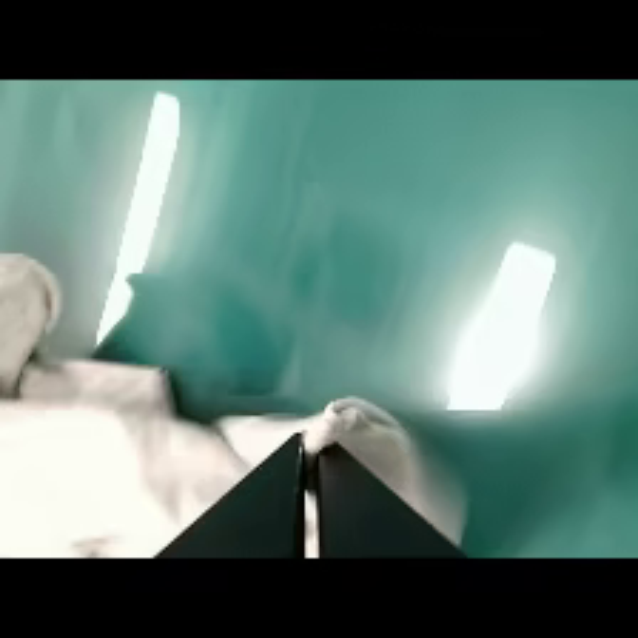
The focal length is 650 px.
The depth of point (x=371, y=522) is 114 millimetres.
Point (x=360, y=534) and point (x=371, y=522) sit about 5 millimetres from each other.
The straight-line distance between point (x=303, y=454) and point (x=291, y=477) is 15 millimetres.
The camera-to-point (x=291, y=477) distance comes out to 136 millimetres.
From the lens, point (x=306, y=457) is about 150 millimetres away.
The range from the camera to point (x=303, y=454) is 151 millimetres.
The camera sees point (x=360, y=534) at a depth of 110 millimetres.
